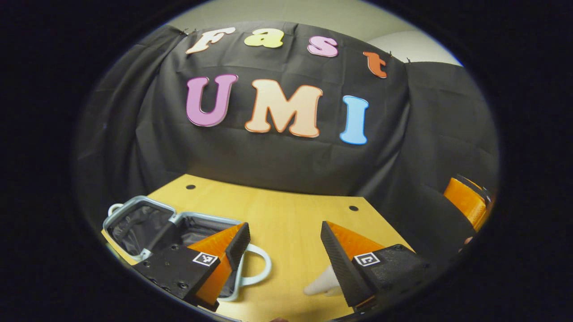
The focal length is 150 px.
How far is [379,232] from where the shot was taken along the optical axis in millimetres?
414

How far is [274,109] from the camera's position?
0.60 m

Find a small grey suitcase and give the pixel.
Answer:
(147, 219)

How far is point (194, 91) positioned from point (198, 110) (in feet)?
0.42

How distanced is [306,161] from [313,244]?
0.44 metres

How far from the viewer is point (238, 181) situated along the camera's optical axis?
2.380 feet

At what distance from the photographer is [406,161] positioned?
0.61 m

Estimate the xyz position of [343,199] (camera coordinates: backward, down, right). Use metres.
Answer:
(-0.689, 0.211, 0.302)

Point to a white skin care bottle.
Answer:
(324,284)

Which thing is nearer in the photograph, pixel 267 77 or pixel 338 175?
pixel 267 77

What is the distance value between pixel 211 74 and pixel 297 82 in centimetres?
44.9

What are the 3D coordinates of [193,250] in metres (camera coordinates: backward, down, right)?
(-0.068, 0.071, -0.066)

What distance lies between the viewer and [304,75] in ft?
1.85

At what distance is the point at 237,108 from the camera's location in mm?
590

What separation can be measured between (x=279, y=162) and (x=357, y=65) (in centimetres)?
77.8

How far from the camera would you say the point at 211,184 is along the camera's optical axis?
0.67 meters

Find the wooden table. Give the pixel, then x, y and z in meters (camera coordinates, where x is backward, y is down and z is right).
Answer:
(286, 214), at (-0.530, 0.228, 0.004)

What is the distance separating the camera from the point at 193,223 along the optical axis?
333 mm
